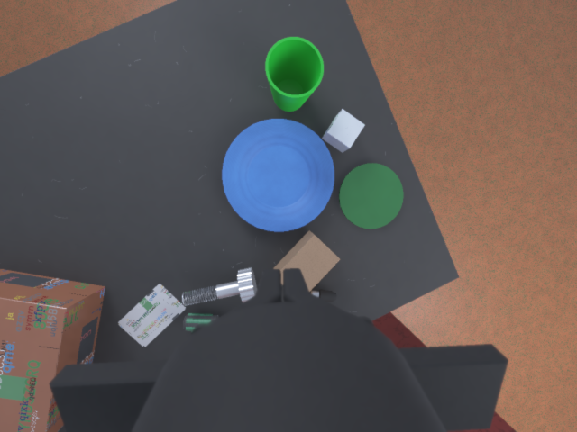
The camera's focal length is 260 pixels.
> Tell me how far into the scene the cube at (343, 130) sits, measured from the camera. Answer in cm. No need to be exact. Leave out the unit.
35
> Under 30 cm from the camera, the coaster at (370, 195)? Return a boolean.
False
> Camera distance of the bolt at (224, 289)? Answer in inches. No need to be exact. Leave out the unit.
14
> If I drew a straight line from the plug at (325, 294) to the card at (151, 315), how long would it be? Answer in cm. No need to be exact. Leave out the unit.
26
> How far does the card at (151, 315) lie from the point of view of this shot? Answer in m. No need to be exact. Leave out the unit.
0.39
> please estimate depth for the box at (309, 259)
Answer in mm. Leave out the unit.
355
